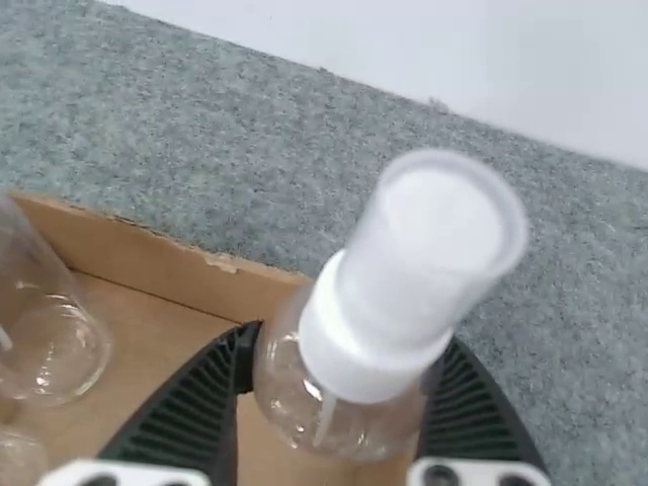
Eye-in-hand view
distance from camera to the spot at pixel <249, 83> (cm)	32.9
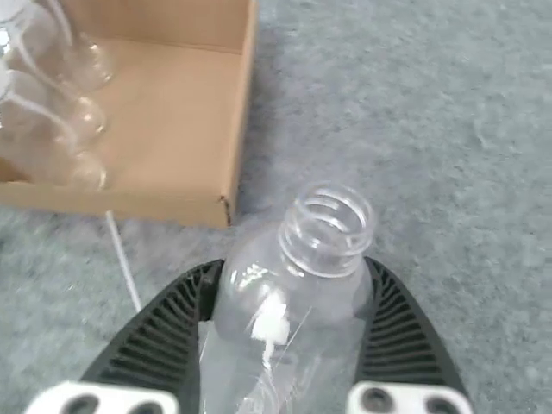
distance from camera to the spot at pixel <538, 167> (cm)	31.8
